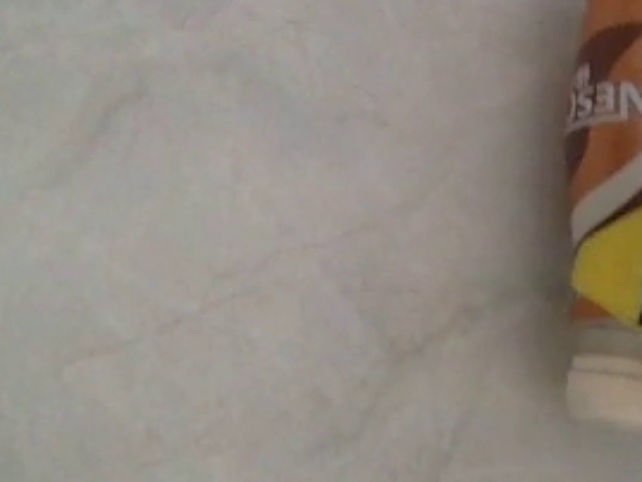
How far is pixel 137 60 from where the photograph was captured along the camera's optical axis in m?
0.261

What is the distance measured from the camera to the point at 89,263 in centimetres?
24.6

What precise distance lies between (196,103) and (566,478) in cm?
17.1

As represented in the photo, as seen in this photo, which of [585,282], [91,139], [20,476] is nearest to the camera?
[20,476]

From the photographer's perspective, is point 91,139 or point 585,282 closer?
point 91,139

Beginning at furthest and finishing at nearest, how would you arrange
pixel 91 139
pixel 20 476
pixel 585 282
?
pixel 585 282 > pixel 91 139 > pixel 20 476

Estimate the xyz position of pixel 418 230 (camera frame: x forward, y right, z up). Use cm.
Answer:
(29.6, 3.1, 0.3)

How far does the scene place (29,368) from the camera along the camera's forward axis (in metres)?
0.235

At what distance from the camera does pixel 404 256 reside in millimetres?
292

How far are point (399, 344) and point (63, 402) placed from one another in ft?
0.331

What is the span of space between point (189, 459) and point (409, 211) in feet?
0.335

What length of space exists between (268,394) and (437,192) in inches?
3.45

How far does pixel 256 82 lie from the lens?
0.277 meters

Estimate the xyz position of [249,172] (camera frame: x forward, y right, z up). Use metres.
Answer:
(0.271, -0.020, 0.020)

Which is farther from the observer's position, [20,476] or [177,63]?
[177,63]

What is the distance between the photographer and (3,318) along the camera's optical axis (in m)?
0.234

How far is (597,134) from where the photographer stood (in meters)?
0.284

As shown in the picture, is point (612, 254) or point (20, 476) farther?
point (612, 254)

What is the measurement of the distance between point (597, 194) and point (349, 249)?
77 millimetres

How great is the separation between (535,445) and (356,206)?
9.9 cm

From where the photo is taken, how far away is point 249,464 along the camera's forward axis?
258 millimetres

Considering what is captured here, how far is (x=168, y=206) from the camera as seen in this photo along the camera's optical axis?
0.258 meters

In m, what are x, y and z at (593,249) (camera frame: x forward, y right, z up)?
(0.274, 0.081, -0.002)
